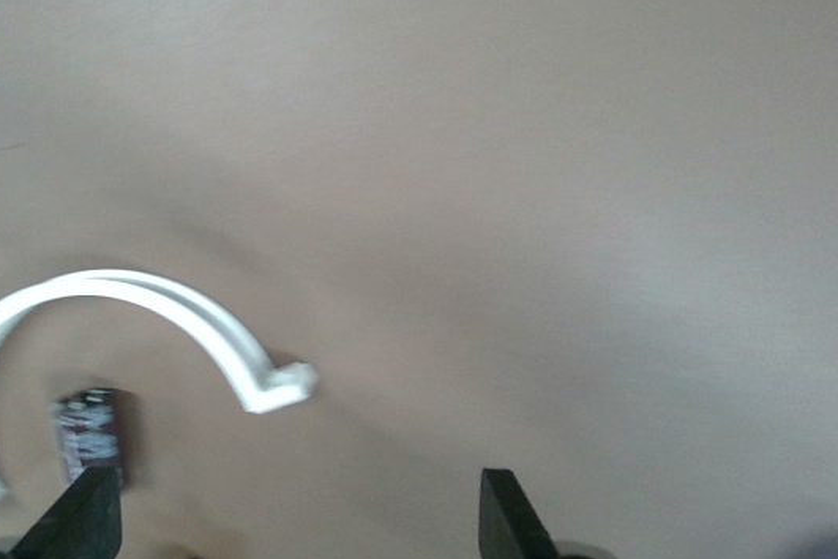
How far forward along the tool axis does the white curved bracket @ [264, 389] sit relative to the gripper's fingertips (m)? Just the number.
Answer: 0.107
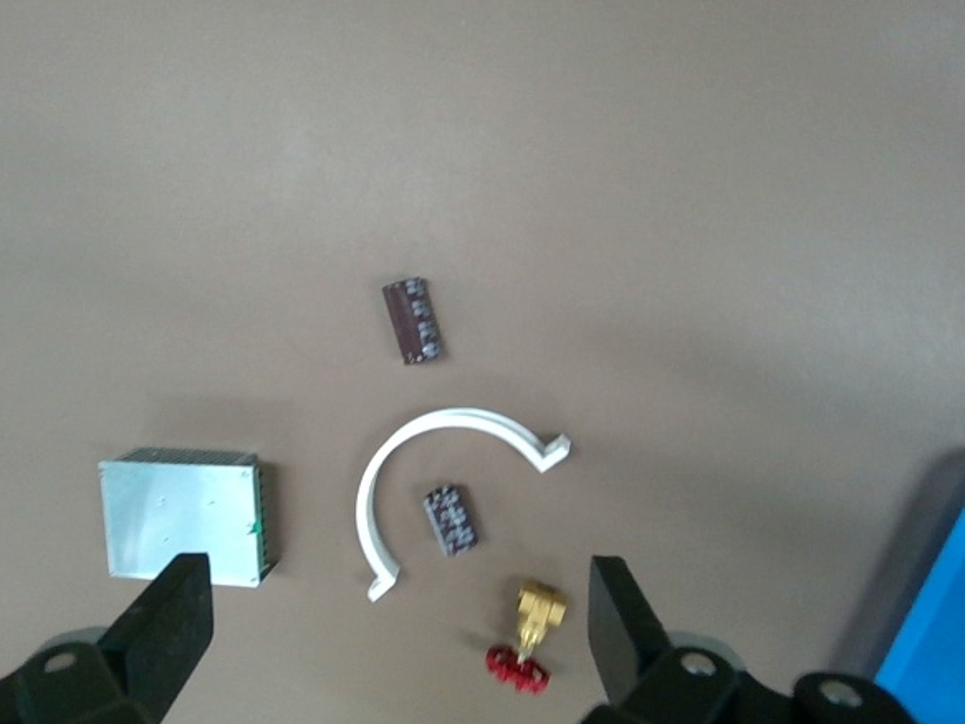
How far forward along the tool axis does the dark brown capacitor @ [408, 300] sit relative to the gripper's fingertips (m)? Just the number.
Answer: 0.310
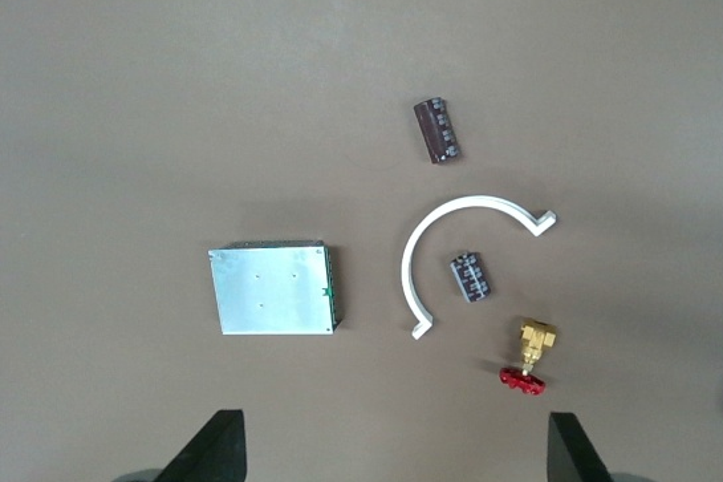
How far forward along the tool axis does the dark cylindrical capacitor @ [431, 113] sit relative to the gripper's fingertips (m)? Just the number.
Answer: 0.357
